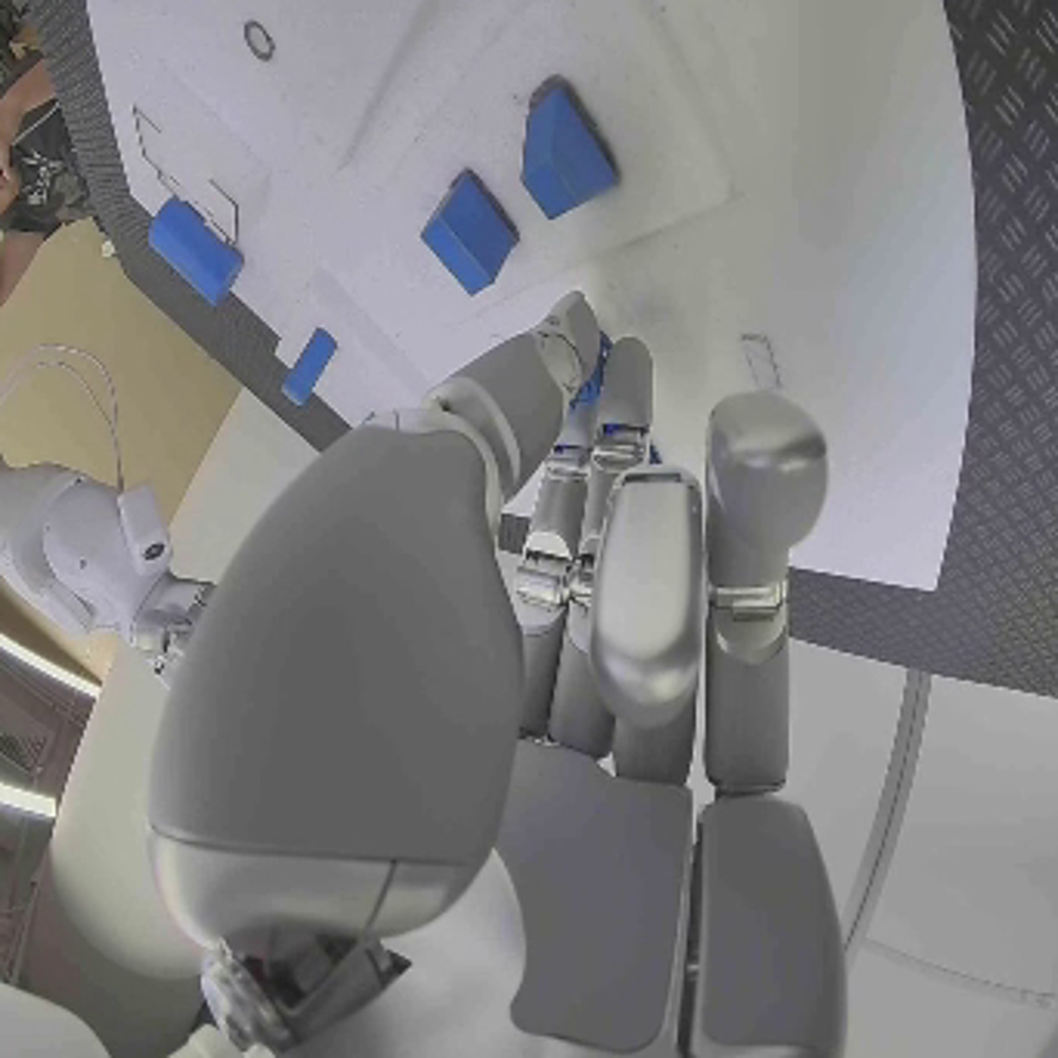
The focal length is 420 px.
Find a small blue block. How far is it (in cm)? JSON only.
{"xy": [465, 230], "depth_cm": 10.3}
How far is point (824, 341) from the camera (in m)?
0.086
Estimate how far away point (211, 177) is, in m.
0.143
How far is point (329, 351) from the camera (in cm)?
22.9
